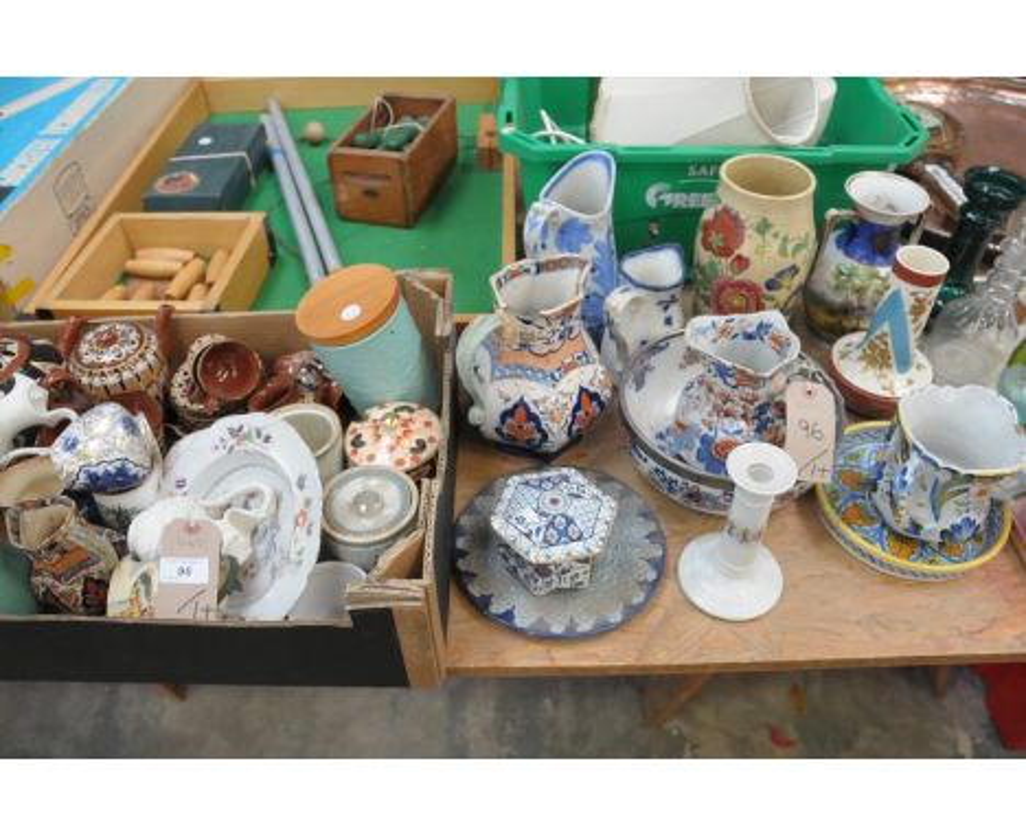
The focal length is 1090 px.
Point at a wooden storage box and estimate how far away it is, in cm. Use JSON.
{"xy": [163, 235], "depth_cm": 160.0}
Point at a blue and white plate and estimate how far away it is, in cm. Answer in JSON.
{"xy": [564, 606], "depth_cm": 114.8}
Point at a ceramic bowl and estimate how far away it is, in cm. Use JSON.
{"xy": [660, 415], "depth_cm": 128.0}
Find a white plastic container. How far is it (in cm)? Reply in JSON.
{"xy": [713, 110], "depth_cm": 140.1}
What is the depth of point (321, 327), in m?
1.171
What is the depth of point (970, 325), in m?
1.346
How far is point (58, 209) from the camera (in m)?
1.572
